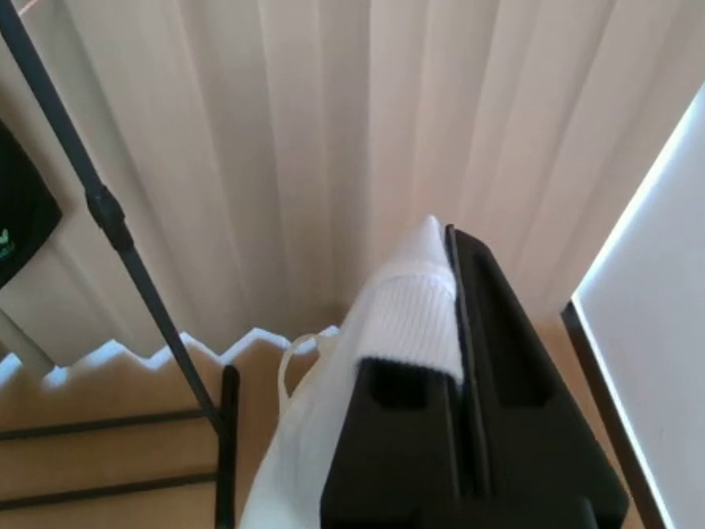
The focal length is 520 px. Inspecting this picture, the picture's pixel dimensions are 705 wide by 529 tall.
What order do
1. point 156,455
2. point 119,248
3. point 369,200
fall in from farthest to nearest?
point 156,455 > point 369,200 > point 119,248

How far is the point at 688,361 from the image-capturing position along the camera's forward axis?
0.994 m

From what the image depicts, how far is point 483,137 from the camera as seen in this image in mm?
946

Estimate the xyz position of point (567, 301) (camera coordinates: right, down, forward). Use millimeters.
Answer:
(628, 106, 1448)

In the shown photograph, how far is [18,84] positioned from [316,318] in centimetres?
81.5

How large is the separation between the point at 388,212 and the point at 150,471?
0.836 metres

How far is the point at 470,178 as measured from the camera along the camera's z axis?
1026 mm

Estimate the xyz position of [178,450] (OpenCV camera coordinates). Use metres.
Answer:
(-0.418, 0.452, 1.293)

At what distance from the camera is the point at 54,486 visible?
48.91 inches

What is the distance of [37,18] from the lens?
74.3cm

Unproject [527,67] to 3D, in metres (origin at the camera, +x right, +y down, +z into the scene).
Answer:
(0.294, -0.329, 0.838)

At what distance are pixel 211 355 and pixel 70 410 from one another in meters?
0.358

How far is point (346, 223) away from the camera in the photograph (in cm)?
110.7

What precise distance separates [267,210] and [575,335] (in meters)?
0.965

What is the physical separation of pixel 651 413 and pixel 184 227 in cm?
110.5

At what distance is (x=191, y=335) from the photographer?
1417 millimetres

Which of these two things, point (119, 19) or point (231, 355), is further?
point (231, 355)

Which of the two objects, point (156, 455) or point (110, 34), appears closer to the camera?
point (110, 34)

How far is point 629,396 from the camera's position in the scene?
1.211m

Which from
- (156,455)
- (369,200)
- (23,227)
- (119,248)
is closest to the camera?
(119,248)

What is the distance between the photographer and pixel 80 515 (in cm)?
120.6

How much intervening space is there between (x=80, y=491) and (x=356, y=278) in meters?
0.796

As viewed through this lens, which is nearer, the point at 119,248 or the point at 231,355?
the point at 119,248
